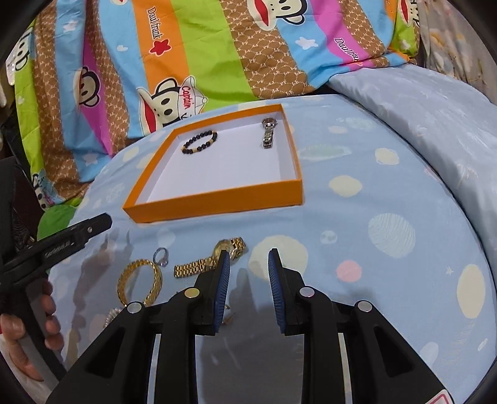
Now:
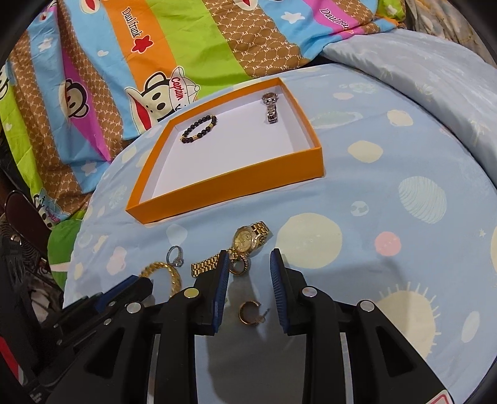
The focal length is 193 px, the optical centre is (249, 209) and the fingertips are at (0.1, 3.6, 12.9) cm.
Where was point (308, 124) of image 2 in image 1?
[296, 155]
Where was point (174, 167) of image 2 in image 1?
[172, 176]
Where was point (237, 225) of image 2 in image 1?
[218, 238]
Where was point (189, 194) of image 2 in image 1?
[182, 204]
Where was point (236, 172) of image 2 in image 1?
[227, 191]
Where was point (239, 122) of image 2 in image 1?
[237, 142]
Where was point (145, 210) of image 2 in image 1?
[140, 211]
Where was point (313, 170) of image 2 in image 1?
[293, 198]
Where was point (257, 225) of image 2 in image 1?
[236, 239]
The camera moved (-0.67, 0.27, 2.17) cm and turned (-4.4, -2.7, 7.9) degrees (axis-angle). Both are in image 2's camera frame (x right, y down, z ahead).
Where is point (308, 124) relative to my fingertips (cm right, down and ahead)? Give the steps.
Same point in image 1: (296, 155)
Lens distortion: too large to triangulate
Depth by eye ≈ 15.5 cm
Right of the camera ≈ 5.3 cm
Down from the camera ≈ -7.6 cm
From the fingertips = (right, down, depth) - fingertips = (5.3, -7.6, 15.5) - (0.1, 3.6, 12.9) = (5.2, -11.2, 2.6) cm
Between the fingers? no
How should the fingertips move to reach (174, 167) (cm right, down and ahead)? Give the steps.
Same point in image 1: (172, 176)
Lens distortion: small
Corrected for the turn = (172, 176) rotated by (4.4, 2.7, -7.9) degrees = (177, 172)
Parallax in y = 172 - 167 = 5 px, too small to triangulate
Depth by eye ≈ 25.1 cm
Right of the camera ≈ -10.5 cm
Down from the camera ≈ -5.8 cm
From the fingertips = (right, down, depth) - fingertips = (-10.5, -5.8, 25.1) - (0.1, 3.6, 12.9) = (-10.6, -9.4, 12.2) cm
Between the fingers? no
